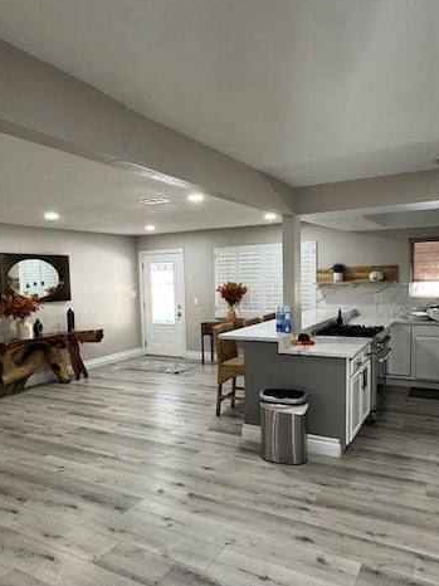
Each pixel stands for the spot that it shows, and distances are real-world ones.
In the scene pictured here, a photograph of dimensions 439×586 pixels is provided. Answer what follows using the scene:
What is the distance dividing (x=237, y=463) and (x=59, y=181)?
9.24 feet

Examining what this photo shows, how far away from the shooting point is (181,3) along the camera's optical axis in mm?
1547

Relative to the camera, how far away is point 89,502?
3082mm

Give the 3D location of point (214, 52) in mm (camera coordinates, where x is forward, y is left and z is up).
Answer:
(1867, 22, 968)

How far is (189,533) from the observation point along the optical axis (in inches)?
105

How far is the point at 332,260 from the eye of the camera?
7.01m

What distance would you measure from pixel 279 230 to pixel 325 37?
19.5 ft

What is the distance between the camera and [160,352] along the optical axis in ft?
28.8

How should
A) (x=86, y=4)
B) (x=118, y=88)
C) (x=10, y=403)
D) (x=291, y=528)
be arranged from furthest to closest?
(x=10, y=403), (x=291, y=528), (x=118, y=88), (x=86, y=4)

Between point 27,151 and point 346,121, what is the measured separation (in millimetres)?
2018

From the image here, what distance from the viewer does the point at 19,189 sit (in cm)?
409

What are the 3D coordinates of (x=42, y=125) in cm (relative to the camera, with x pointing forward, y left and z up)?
(189, 74, 69)

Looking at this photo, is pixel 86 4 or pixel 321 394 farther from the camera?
pixel 321 394

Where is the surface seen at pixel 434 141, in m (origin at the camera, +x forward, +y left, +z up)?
(3.09, -1.45, 1.01)

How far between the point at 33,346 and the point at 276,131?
5065 millimetres

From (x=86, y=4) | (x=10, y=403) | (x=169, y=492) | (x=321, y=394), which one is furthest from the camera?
(x=10, y=403)

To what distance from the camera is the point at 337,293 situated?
693cm

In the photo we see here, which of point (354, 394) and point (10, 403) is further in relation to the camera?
point (10, 403)

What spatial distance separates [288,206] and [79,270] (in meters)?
4.47

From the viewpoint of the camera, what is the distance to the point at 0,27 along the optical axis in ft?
5.37

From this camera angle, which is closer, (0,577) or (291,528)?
(0,577)

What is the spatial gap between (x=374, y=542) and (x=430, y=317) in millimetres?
4054

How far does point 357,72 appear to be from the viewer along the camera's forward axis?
2073 millimetres
